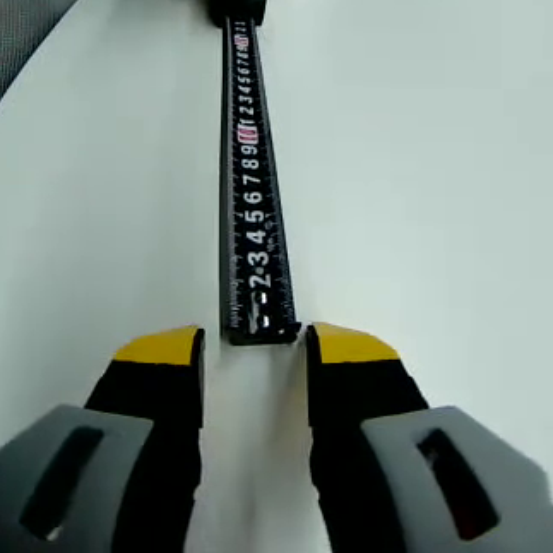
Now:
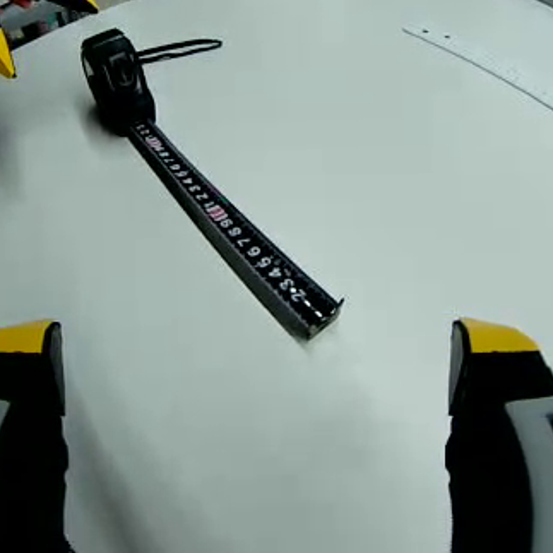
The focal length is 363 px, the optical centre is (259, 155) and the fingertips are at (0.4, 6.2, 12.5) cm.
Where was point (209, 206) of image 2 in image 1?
[245, 123]
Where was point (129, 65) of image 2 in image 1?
out of view
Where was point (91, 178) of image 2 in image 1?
[164, 54]
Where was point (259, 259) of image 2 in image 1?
[252, 209]
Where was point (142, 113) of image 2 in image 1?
[249, 11]
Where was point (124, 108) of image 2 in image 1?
out of view
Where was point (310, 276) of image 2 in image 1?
[290, 268]
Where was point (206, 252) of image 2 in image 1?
[208, 173]
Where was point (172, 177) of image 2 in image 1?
[230, 78]
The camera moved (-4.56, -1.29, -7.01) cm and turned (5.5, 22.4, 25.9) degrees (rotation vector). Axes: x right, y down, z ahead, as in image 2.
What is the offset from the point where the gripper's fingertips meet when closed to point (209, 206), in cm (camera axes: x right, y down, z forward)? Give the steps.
In image 1: (245, 123)
Lens distortion: small
With the camera's turn undone = (245, 123) rotated by (-5.5, -22.4, -25.9) degrees = (92, 200)
Disparity in x = 92 - 209 = -117 px
Pixels from centre = 92 - 259 = -167 px
Depth = (focal length * move right - pixels from centre * move ahead) / disparity = (363 * (-4.56) - (-167) * (-7.01)) / (-117) = (-1655.28 - 1170.67) / (-117) = -2825.95 / (-117) = 24.2 cm
Right of the camera = (x - centre x) * depth / focal length = (209 - 259) * 24.2 / 363 = -3.3 cm
Down from the camera = (y - centre y) * depth / focal length = (206 - 155) * 24.2 / 363 = 3.4 cm
From the fingertips = (right, down, depth) - fingertips = (-3.3, 3.4, 24.2) - (0.4, 6.2, 12.5) = (-3.7, -2.8, 11.7) cm
Would the fingertips close on that exact spot? no
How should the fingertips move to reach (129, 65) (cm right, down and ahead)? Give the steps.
In image 1: out of view, so can't triangulate
Depth ~ 29.4 cm
Right of the camera ~ -11.3 cm
Down from the camera ~ -7.8 cm
From the fingertips = (right, down, depth) - fingertips = (-11.3, -7.8, 29.4) - (0.4, 6.2, 12.5) = (-11.7, -14.0, 16.9) cm
Would the fingertips close on that exact spot? no
